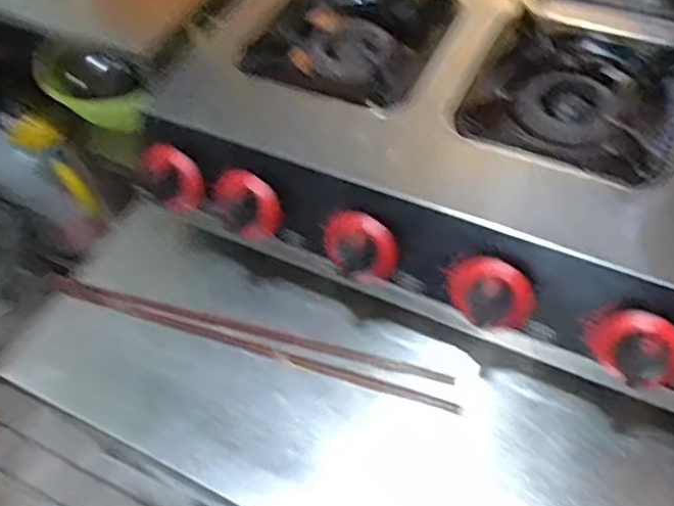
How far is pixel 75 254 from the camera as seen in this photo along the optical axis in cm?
143.3

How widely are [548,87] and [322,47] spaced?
223mm

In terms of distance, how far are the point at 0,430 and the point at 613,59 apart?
52.24 inches

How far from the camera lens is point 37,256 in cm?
137.4

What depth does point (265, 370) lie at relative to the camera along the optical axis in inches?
23.35

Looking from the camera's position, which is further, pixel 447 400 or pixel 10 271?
pixel 10 271

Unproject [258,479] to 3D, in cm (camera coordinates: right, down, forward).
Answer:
(-6.5, 18.9, 54.3)

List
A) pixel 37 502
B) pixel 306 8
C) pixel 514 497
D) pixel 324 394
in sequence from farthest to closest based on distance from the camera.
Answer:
pixel 37 502, pixel 306 8, pixel 324 394, pixel 514 497

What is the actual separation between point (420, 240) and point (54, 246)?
1.100m

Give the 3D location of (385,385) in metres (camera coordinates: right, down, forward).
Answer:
(0.043, 0.118, 0.578)

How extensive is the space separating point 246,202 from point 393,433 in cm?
23.4

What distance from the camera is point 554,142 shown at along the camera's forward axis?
22.04 inches

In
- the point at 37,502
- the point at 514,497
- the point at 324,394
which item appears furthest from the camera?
the point at 37,502

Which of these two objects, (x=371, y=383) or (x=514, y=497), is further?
(x=371, y=383)

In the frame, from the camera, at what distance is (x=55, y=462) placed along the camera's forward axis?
132.3cm

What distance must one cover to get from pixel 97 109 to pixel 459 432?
84.1cm

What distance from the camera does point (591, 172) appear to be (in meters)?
0.525

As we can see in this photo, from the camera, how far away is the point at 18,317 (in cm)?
135.3

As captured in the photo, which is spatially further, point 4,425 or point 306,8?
point 4,425

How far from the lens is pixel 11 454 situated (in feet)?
4.331

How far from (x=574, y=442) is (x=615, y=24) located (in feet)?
1.293

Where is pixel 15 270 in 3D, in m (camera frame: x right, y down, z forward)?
(-0.664, 0.036, 1.348)

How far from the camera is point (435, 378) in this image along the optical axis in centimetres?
57.7
